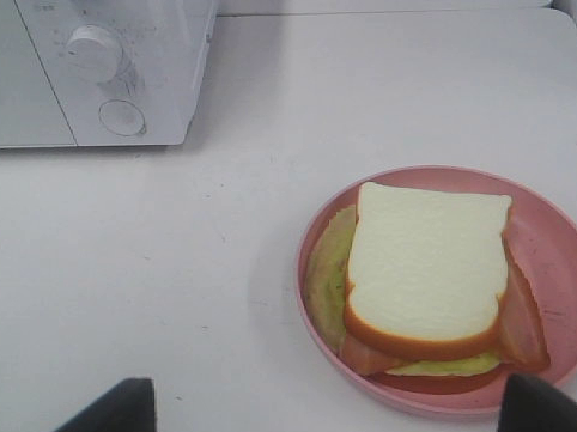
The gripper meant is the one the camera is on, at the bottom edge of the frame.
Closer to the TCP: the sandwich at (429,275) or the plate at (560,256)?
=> sandwich
